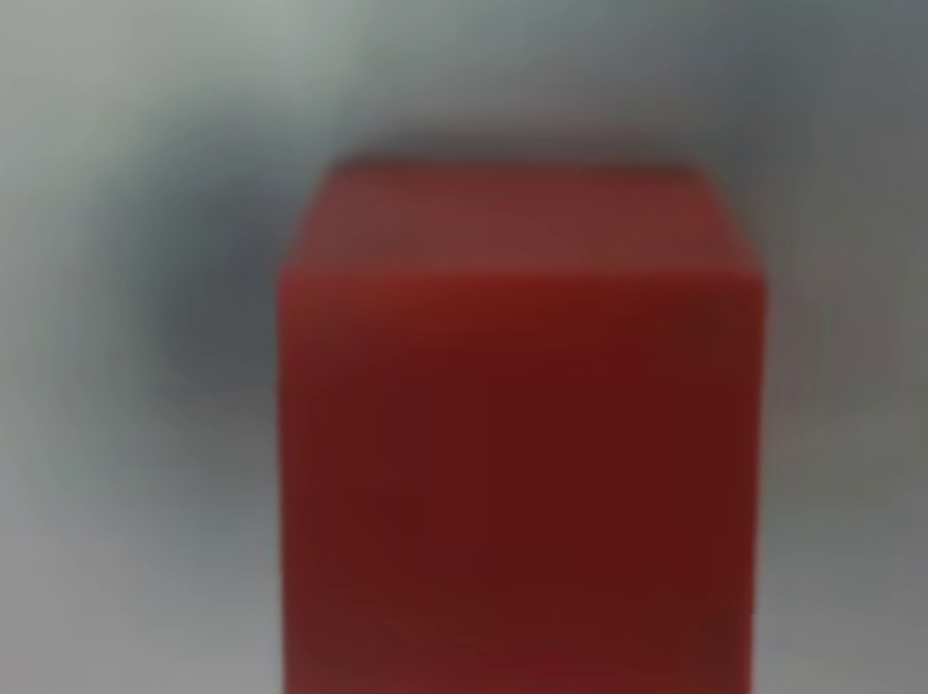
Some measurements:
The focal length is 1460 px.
1. Can you tell me the distance from the gripper's fingers to the red cube near (517, 432)?
11 mm
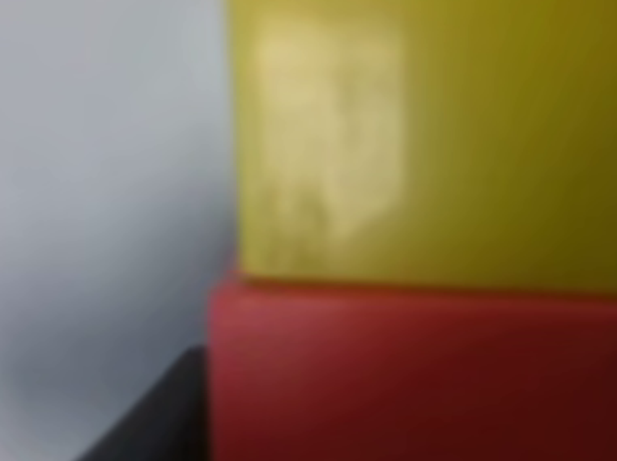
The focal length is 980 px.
2. Can you tell me the distance from the gripper's fingers to the red cube near (452, 408)?
27 mm
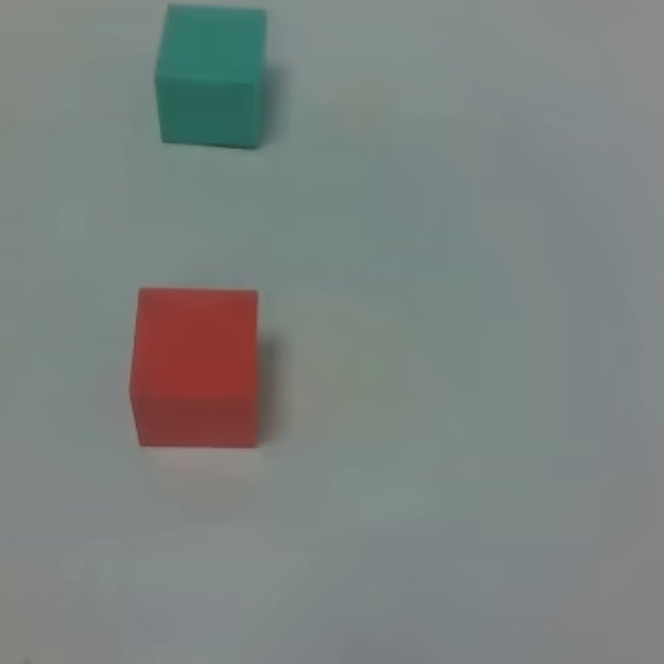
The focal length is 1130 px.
3. Can you tell me the distance from the gripper's fingers to the red cube near (196, 365)?
239 mm
